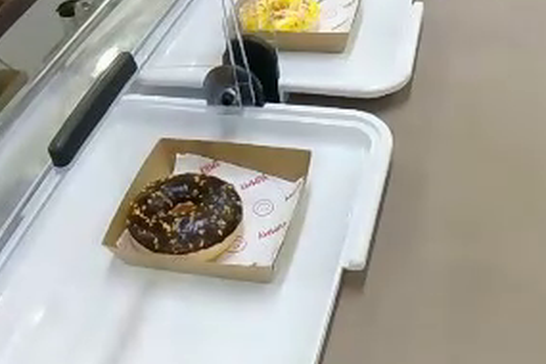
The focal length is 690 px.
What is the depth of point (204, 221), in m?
0.54
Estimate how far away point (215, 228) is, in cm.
52.9
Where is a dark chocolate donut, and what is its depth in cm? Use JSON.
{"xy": [184, 213], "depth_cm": 53.9}
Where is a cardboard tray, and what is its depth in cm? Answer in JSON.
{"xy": [278, 161], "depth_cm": 58.9}
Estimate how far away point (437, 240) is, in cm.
54.6
